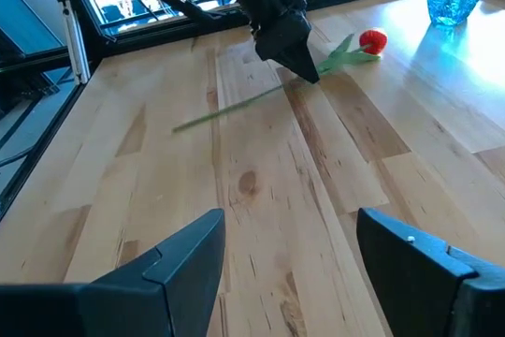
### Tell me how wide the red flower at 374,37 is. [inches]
Roughly 1.4 in

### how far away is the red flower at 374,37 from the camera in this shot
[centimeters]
Roughly 41.4 cm

